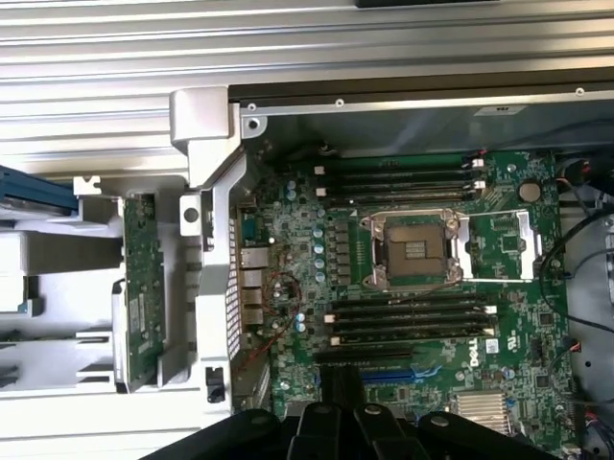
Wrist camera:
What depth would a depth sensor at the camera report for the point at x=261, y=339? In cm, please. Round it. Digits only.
36
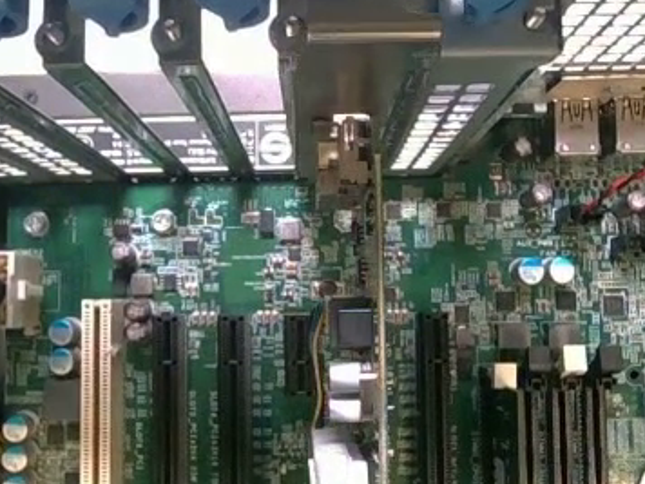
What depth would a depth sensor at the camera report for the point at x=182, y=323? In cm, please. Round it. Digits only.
22
